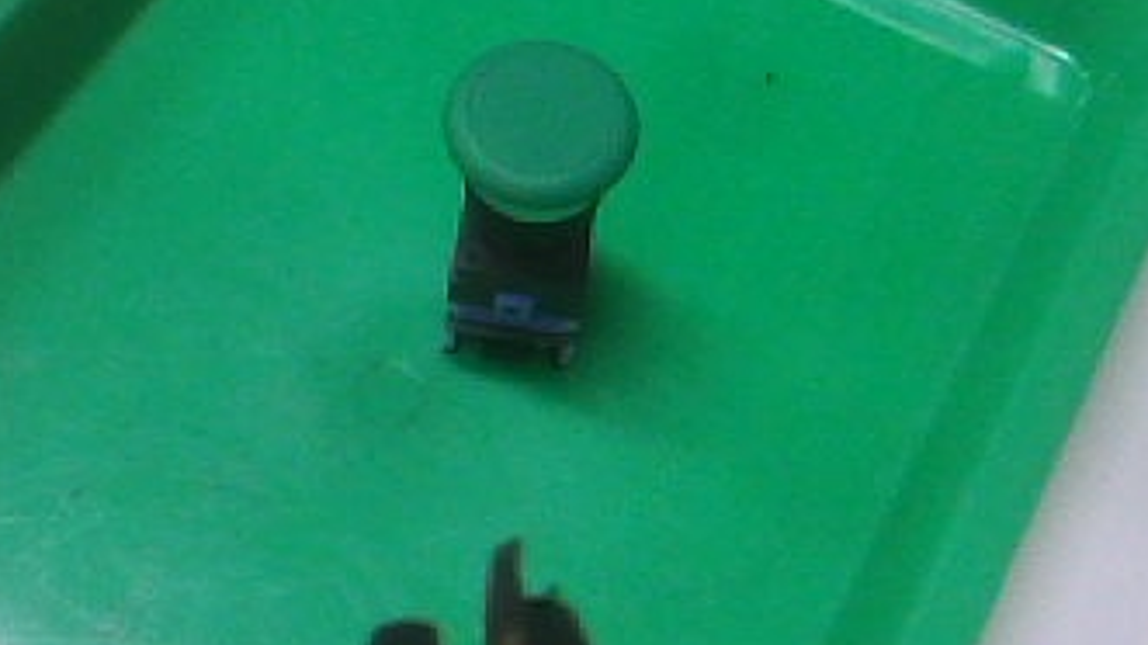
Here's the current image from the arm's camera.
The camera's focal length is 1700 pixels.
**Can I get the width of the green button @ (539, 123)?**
From the image, the width of the green button @ (539, 123) is estimated at 3.6 centimeters.

